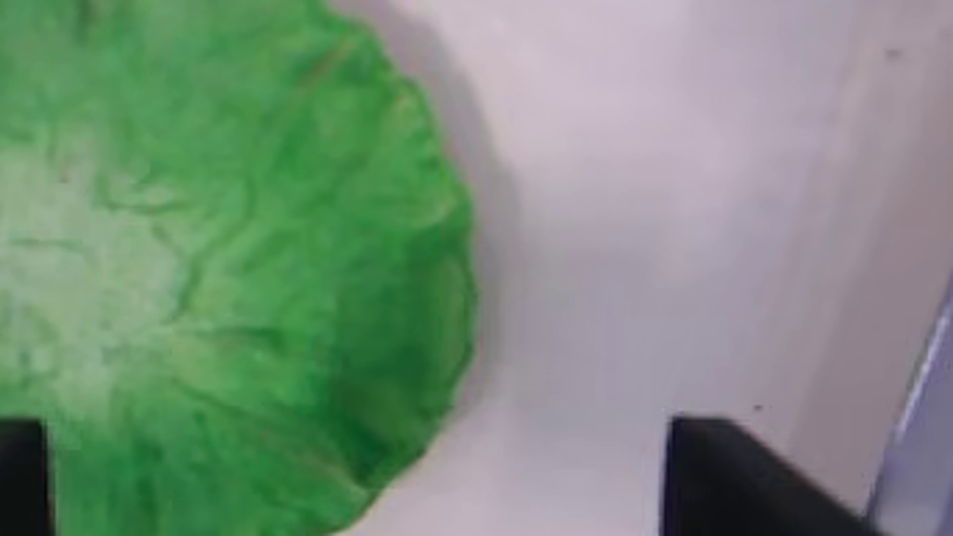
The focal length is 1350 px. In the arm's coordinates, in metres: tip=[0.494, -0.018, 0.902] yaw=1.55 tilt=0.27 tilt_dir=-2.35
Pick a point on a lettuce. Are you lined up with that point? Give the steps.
Lettuce: at (101, 187)
Going straight down, the gripper lands at: (470, 275)
Offset right in the picture ≈ -0.061 m
Offset up in the picture ≈ 0.012 m
Picture right, in the arm's axes = (cos(yaw), sin(yaw)) = (cos(1.55), sin(1.55)) = (0.021, 1.000)
Picture up, in the arm's axes = (-sin(yaw), cos(yaw)) = (-1.000, 0.021)
Move = offset right × picture right + offset up × picture up = -0.061 × (0.021, 1.000) + 0.012 × (-1.000, 0.021) = (-0.013, -0.061) m
Goal = tip + move = (0.494, -0.018) + (-0.013, -0.061) = (0.481, -0.079) m
Length of the move = √((-0.013)² + (-0.061)²) = 0.062 m
Lined up (within 0.02 m)? 0.062 ≥ 0.02, so no
